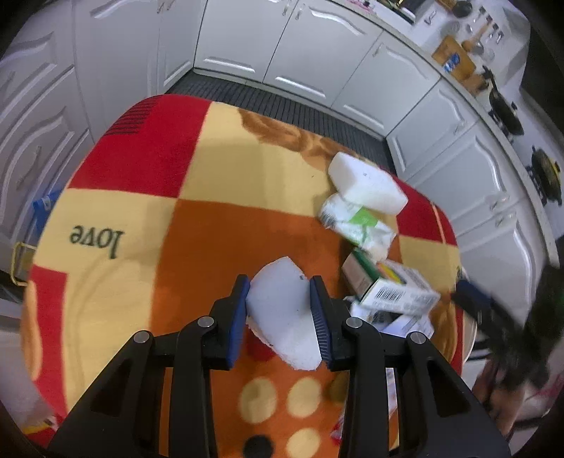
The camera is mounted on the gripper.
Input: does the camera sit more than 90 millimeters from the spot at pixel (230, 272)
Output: yes
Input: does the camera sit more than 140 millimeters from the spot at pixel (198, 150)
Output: yes
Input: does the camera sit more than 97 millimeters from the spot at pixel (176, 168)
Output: yes
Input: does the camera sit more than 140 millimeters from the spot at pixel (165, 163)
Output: yes
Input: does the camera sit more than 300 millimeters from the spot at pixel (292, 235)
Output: no
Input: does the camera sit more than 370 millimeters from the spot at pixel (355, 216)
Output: no
